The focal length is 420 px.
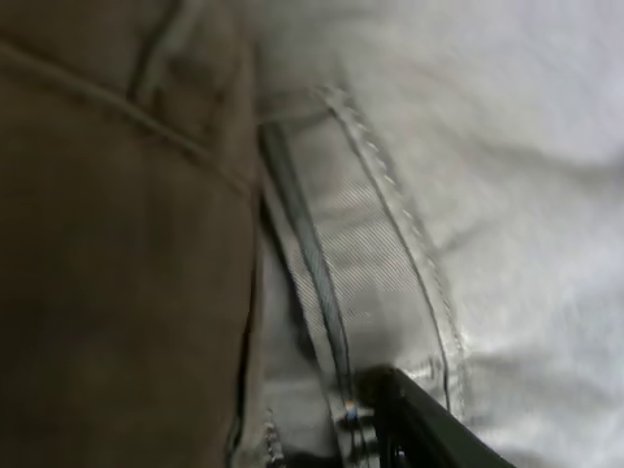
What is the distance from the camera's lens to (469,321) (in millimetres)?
114

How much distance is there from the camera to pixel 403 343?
0.11 meters

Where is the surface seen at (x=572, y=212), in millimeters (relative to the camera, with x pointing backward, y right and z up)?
(-120, 73, 6)

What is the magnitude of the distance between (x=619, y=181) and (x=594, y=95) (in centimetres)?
2.5

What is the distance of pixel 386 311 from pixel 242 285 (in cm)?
3.6

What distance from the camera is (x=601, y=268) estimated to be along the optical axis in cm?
12.4

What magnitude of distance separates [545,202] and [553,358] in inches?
1.85

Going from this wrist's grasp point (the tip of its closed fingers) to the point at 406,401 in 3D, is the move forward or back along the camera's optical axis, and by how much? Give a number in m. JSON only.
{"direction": "back", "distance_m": 0.020}

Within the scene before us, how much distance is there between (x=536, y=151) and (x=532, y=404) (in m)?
0.07

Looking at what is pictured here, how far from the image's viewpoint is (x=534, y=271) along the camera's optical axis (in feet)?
0.39

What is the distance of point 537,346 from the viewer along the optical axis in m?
0.12

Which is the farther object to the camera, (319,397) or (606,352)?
(606,352)

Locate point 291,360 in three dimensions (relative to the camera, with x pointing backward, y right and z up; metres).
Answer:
(-0.103, -0.005, -0.031)

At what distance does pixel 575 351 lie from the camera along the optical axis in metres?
0.13

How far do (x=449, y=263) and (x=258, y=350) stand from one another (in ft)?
0.17

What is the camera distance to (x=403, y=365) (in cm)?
11.0

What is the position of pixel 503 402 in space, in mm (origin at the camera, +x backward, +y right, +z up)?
(-125, 56, -49)

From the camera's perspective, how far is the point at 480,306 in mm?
115

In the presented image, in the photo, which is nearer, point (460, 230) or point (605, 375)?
point (460, 230)

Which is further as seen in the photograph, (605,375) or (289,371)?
(605,375)

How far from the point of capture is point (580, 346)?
5.10 inches

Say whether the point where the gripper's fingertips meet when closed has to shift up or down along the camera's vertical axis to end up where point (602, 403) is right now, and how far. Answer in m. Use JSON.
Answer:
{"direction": "down", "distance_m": 0.021}

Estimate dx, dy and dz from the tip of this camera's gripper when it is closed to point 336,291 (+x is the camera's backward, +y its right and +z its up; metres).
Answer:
(-0.007, 0.011, 0.020)

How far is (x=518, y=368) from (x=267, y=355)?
0.07m

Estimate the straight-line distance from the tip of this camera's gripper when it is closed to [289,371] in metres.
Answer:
0.009
